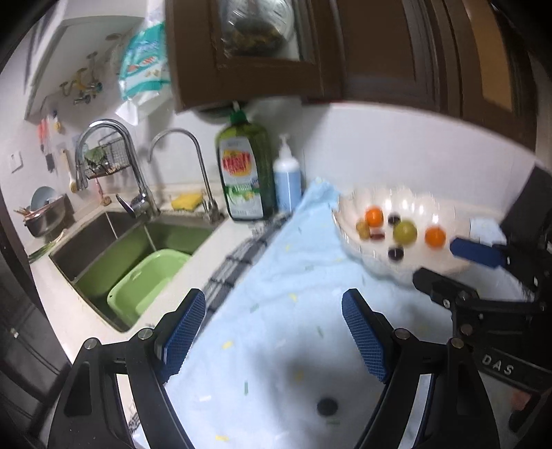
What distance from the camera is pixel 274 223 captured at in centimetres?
45.9

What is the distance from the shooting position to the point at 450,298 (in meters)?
0.090

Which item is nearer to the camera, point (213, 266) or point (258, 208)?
point (213, 266)

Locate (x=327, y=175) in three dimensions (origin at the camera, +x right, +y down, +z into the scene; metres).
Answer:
(0.129, -0.141, 0.484)

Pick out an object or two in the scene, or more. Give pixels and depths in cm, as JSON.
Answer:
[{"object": "bowl", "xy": [348, 238], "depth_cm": 29.2}, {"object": "white pump bottle", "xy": [286, 179], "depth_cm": 44.3}, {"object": "checked cloth", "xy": [234, 262], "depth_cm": 37.1}, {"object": "sink", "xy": [104, 242], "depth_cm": 78.0}, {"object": "green dish soap bottle", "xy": [246, 173], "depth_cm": 42.0}, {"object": "green basin", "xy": [145, 286], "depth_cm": 58.8}]

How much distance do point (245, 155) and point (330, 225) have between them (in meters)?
0.229

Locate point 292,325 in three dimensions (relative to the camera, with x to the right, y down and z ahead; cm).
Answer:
(2.4, 11.7, 25.7)

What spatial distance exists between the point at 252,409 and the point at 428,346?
19.3cm

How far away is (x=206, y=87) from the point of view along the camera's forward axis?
23.4 centimetres

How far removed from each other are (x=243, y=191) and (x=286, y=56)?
31.8 centimetres

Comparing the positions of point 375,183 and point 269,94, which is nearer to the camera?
point 269,94

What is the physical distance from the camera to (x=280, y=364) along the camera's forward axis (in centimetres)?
21.1

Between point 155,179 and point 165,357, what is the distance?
0.767m

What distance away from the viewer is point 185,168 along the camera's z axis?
23.93 inches

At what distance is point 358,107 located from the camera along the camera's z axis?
1.205ft

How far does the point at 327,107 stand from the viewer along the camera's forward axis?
390 mm

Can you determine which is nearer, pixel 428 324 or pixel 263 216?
pixel 428 324

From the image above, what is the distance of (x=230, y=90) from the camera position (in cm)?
25.5
